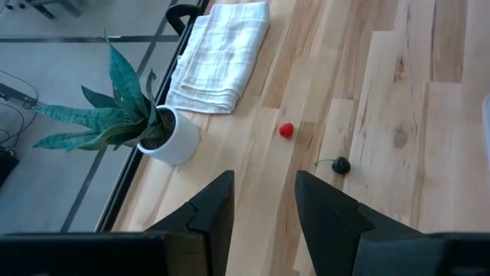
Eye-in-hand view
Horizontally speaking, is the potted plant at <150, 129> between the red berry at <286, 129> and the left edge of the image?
yes
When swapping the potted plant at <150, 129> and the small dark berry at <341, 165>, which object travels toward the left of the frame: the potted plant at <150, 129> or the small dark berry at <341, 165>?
the small dark berry
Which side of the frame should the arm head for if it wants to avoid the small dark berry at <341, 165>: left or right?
left
